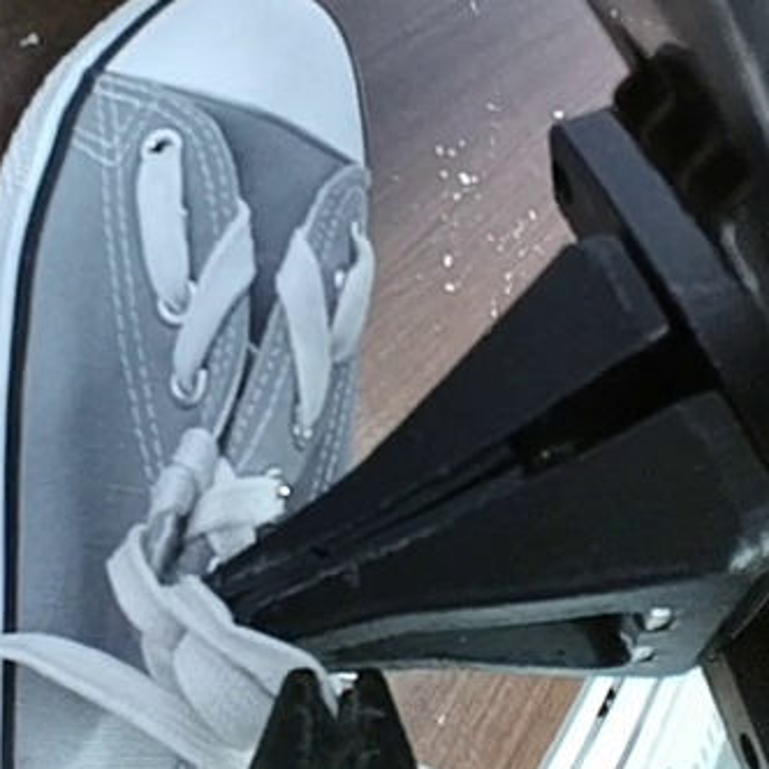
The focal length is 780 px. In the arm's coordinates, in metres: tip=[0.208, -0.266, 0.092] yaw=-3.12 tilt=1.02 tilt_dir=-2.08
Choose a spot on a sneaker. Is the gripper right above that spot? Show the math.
Sneaker: at (179, 255)
Going straight down, the gripper lands at: (84, 658)
Offset right in the picture ≈ -0.004 m
Offset up in the picture ≈ 0.080 m
Picture right, in the arm's axes = (cos(yaw), sin(yaw)) = (cos(-3.12), sin(-3.12)) = (-1.000, -0.022)
Picture up, in the arm's axes = (-sin(yaw), cos(yaw)) = (0.022, -1.000)
Move = offset right × picture right + offset up × picture up = -0.004 × (-1.000, -0.022) + 0.080 × (0.022, -1.000) = (0.006, -0.080) m
New position = tip + move = (0.208, -0.266) + (0.006, -0.080) = (0.214, -0.346) m
Distance to move = √(0.006² + (-0.080)²) = 0.080 m
Lined up (within 0.02 m)? 0.080 ≥ 0.02, so no
